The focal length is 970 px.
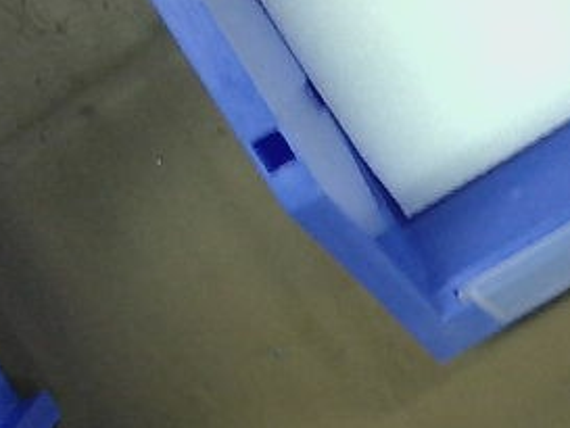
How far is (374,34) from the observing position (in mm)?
353

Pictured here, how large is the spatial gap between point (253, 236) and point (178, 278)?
3.6 cm

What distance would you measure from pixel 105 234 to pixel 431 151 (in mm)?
140

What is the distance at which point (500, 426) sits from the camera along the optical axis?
1.346 feet

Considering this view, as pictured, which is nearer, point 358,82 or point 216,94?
point 216,94

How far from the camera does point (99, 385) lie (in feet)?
1.383

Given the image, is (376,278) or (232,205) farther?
(232,205)

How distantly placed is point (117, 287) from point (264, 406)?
0.079 meters

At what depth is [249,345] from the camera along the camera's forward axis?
16.22 inches

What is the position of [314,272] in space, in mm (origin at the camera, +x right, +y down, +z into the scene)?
(12, 24, 402)

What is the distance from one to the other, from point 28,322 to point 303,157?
0.201 metres

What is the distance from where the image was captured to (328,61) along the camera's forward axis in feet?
1.169

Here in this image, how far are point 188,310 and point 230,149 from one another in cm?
7.0

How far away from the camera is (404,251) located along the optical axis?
1.091 ft

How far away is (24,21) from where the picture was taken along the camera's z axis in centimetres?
39.1

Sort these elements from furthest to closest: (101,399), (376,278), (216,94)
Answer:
(101,399) > (376,278) > (216,94)

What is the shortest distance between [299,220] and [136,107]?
148mm

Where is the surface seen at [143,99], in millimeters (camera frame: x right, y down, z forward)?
(-57, -46, 393)

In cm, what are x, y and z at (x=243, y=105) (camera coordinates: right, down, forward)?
(-1.1, -2.9, 25.6)

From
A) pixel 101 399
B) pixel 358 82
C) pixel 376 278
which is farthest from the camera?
pixel 101 399

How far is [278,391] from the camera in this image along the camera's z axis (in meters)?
0.415

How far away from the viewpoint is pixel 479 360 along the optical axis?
0.404 m

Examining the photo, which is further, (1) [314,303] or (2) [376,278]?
(1) [314,303]
